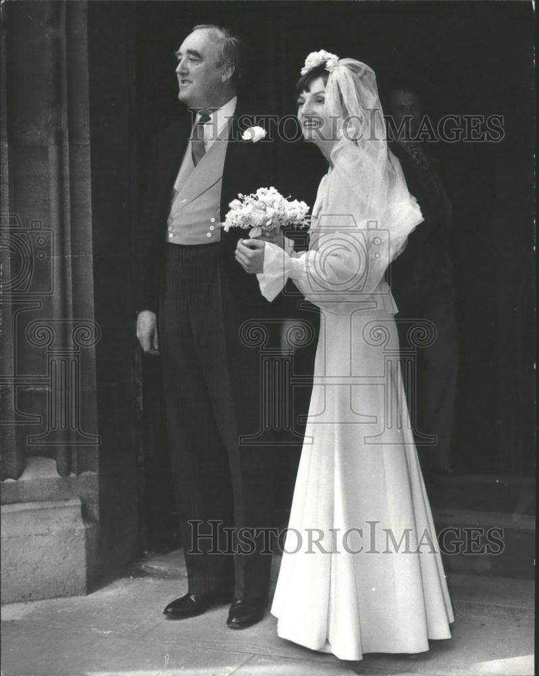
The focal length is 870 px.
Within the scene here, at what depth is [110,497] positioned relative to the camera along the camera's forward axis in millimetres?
4316

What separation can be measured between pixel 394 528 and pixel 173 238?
1595mm

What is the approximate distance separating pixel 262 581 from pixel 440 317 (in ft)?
4.90

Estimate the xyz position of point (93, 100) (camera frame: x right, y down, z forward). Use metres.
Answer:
(-0.83, -1.12, 4.12)

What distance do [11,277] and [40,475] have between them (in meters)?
0.95

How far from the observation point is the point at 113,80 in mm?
4211

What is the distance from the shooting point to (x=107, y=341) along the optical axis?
4270 millimetres

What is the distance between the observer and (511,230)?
4.17m

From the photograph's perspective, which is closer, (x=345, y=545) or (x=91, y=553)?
(x=345, y=545)

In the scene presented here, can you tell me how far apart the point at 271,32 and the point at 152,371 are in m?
1.75

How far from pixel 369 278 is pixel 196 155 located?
104 cm

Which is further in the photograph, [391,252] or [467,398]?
[467,398]

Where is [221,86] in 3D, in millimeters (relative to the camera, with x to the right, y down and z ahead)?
(-217, -1129, 3906)

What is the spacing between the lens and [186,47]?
3.88m

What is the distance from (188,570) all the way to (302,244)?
1.61m

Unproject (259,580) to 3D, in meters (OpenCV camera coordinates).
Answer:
(-0.04, 1.11, 3.98)

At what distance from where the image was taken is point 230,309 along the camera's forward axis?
389cm

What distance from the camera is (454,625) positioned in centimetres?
383

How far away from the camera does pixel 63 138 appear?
4.08m

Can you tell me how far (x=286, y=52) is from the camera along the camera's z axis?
409 cm

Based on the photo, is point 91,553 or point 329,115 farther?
point 91,553
